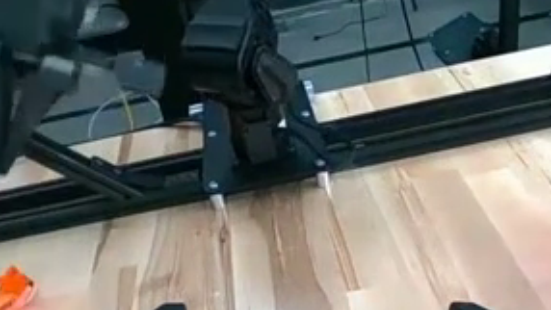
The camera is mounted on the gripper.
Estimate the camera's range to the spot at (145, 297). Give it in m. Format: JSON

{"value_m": 0.520}

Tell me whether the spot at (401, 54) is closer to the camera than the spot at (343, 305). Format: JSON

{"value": false}

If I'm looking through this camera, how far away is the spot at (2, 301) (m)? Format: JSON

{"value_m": 0.522}

